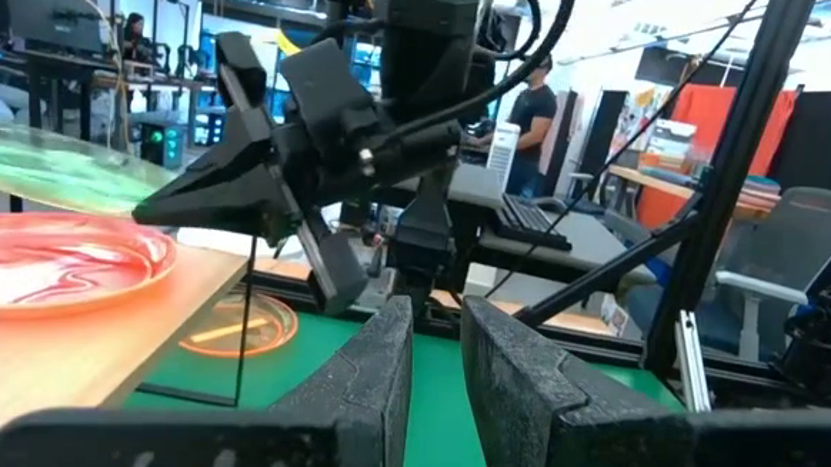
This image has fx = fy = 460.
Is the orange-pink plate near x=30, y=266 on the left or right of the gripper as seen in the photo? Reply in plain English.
Measured against the claw, the orange-pink plate near x=30, y=266 lies left.

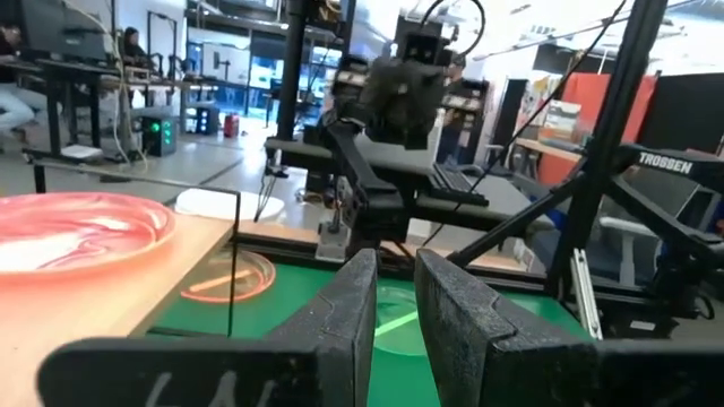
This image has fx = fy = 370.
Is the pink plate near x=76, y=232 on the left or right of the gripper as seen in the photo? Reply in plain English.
Measured against the claw, the pink plate lies left.

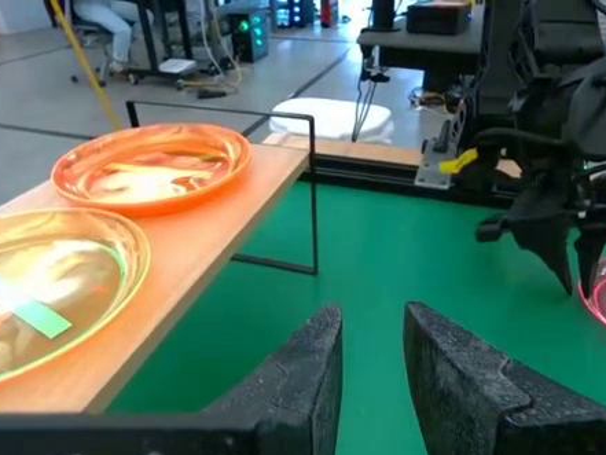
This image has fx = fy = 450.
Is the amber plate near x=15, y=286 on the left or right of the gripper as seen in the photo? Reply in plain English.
Measured against the claw, the amber plate near x=15, y=286 lies left.

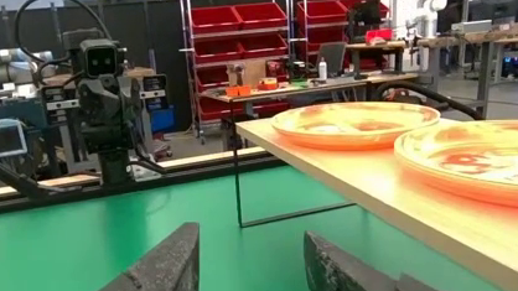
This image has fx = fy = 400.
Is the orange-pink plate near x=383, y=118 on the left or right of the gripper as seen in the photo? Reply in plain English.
Measured against the claw, the orange-pink plate near x=383, y=118 lies right.

